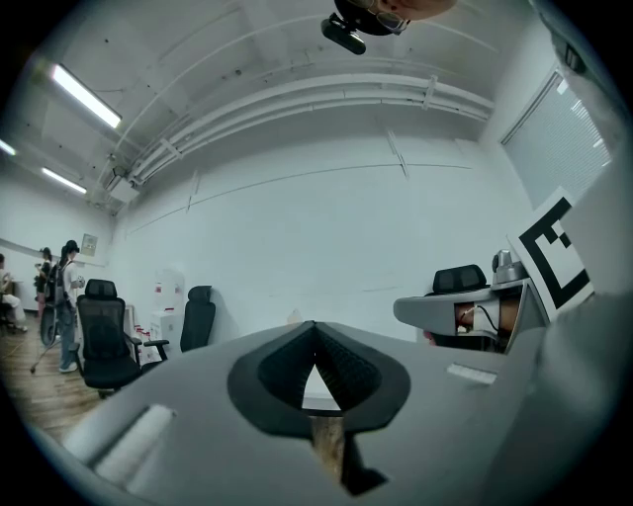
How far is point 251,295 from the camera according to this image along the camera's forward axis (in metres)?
1.195

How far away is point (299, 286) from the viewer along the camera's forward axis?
1.150m

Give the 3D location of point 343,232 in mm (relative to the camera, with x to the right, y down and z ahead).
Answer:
(228, -133, 1190)

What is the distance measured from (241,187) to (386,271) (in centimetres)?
165.4

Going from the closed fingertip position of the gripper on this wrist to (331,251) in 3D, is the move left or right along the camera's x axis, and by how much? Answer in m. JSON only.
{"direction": "right", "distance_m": 0.121}

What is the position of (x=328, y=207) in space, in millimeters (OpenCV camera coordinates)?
(115, -366, 1262)

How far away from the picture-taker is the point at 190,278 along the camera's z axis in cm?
135.3

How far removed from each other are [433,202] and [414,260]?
60.1cm

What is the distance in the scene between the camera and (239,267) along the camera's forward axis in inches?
50.14

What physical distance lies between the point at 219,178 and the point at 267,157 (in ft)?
2.268

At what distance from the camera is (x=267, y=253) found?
4.121ft

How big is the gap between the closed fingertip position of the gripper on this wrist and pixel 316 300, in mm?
1050

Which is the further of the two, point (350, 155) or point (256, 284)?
point (350, 155)

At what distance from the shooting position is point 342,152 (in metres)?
1.381

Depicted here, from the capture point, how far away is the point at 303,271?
46.14 inches

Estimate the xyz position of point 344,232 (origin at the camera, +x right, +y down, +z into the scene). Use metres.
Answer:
(0.236, -0.133, 1.188)

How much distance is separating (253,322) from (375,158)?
6.284 feet

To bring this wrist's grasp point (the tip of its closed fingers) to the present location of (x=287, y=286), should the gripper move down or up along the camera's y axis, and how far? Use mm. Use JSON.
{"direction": "down", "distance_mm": 245}

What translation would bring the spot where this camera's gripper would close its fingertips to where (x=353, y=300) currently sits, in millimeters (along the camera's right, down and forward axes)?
(274, 333, 945)

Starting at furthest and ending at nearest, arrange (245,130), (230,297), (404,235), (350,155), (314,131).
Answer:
(245,130)
(314,131)
(350,155)
(230,297)
(404,235)

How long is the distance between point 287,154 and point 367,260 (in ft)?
4.596

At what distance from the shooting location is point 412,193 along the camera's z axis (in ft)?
3.833

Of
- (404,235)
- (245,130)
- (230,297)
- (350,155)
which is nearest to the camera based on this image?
(404,235)

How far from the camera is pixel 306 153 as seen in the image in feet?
4.759

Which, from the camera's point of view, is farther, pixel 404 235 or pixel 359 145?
pixel 359 145

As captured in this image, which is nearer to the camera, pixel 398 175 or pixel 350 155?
pixel 398 175

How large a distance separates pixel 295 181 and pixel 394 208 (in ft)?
3.119
